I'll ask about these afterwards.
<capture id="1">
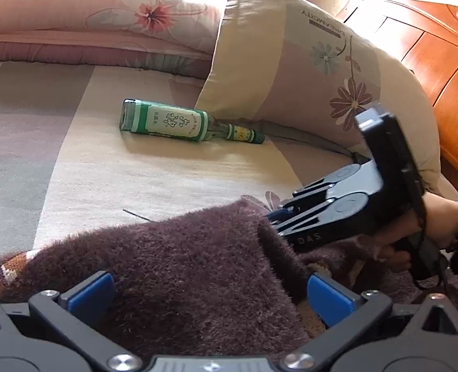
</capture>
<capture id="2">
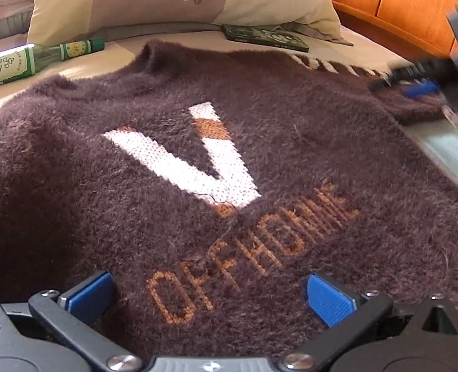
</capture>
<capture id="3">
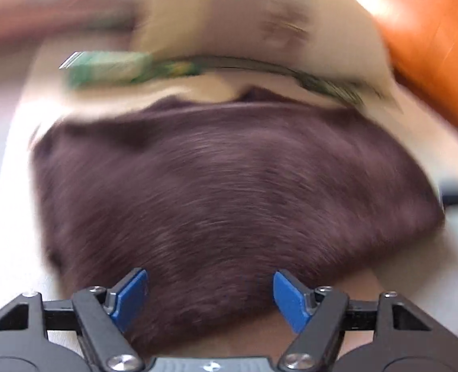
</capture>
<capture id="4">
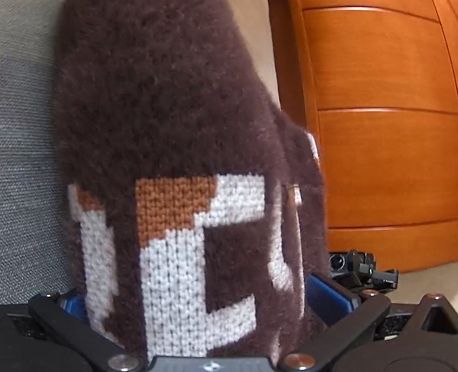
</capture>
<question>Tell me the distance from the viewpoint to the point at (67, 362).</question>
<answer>From the viewpoint of this photo, the point at (67, 362) is 56 mm away.</answer>
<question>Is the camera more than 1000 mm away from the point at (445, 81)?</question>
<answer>no</answer>
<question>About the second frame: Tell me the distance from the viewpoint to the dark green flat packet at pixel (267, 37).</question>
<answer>Seen from the camera, the dark green flat packet at pixel (267, 37) lies at a depth of 534 mm.</answer>
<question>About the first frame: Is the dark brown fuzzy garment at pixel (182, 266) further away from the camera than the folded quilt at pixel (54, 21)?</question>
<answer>no</answer>
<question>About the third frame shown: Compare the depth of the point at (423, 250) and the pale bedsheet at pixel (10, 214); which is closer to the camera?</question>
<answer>Between the point at (423, 250) and the pale bedsheet at pixel (10, 214), the one closer to the camera is the pale bedsheet at pixel (10, 214).</answer>
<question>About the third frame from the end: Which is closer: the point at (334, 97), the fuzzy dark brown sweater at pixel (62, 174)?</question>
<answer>Weighing the point at (334, 97) against the fuzzy dark brown sweater at pixel (62, 174) for camera distance, the nearer is the fuzzy dark brown sweater at pixel (62, 174).</answer>
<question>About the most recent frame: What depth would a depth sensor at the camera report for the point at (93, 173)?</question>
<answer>The point at (93, 173) has a depth from the camera of 101 mm.</answer>
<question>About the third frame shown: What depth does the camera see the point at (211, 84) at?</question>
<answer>Relative to the camera, the point at (211, 84) sits at a depth of 544 mm.</answer>
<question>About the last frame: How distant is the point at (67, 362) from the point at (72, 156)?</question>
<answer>From the point at (72, 156) to the point at (67, 362) it is 74 mm.</answer>
